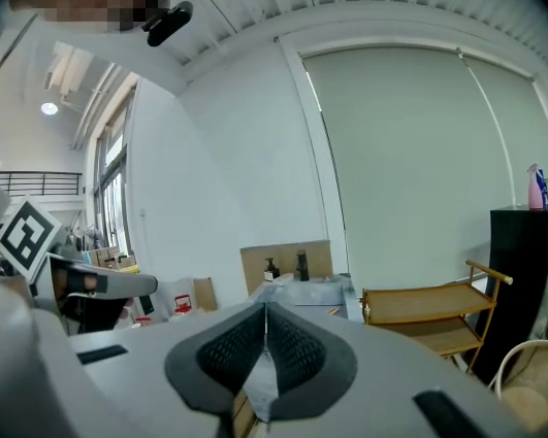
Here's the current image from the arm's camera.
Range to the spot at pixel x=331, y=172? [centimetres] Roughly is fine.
Roughly 85 centimetres from the viewpoint.

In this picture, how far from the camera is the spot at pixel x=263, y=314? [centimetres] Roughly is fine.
Approximately 9 centimetres.

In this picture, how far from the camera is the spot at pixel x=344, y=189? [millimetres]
About 1017 millimetres.

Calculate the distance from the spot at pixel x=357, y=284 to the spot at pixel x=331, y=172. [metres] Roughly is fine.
Approximately 0.81 metres.

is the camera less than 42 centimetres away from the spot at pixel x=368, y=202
No

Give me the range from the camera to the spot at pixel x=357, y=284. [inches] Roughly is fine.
It's 39 inches away.

